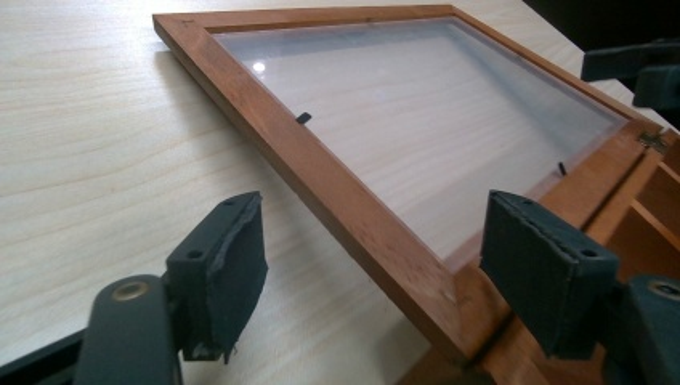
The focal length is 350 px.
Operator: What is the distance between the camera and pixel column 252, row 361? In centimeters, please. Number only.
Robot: 11.3
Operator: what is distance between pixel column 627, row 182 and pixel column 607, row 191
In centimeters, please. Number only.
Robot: 2.0
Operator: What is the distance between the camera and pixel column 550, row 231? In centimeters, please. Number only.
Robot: 7.4
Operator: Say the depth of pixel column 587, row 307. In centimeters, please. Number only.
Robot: 6.7
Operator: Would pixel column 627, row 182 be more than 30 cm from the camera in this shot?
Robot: No
